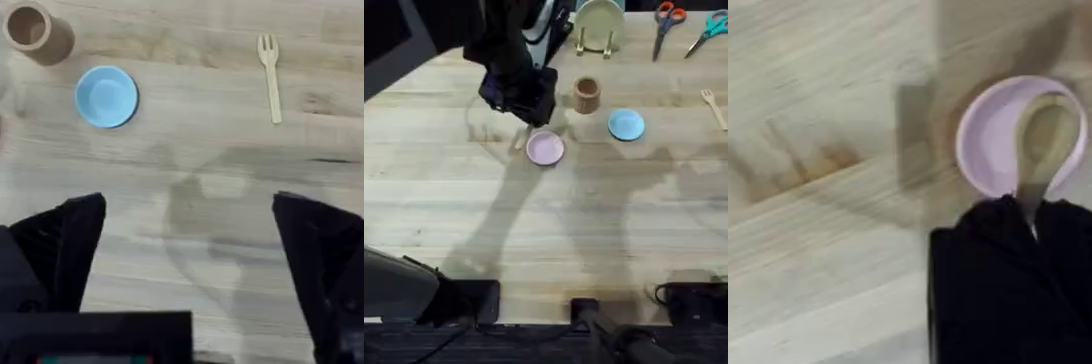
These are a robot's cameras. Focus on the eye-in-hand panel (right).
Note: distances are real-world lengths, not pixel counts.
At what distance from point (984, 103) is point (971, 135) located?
21 millimetres

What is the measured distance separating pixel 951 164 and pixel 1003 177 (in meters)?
0.034

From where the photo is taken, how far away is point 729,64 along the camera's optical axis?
259 millimetres

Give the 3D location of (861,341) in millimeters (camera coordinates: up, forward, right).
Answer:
(-118, 347, -36)

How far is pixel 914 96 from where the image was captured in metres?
0.274

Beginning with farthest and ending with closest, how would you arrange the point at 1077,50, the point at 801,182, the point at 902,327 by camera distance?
1. the point at 902,327
2. the point at 801,182
3. the point at 1077,50

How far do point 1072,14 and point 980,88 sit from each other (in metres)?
0.066

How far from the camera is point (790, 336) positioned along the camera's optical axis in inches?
13.39

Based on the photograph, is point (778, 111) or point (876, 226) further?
point (876, 226)

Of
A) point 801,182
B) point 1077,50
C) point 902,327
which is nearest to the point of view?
point 1077,50

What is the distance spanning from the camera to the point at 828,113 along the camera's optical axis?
0.275 meters

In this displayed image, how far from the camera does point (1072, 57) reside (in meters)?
0.271

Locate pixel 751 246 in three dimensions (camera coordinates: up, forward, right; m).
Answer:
(-0.042, 0.308, -0.104)

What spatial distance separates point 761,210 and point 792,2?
128mm

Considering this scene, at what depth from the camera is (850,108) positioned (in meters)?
0.274

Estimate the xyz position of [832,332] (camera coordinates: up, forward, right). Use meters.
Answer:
(-0.110, 0.341, -0.056)

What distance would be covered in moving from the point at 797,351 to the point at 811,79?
20.3cm

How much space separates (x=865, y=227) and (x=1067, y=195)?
136 mm

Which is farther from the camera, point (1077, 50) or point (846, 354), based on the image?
point (846, 354)

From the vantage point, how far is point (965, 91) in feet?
0.901

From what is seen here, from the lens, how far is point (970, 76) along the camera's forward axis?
0.891 ft

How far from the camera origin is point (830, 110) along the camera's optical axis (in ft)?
0.898

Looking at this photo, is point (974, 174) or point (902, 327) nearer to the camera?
point (974, 174)
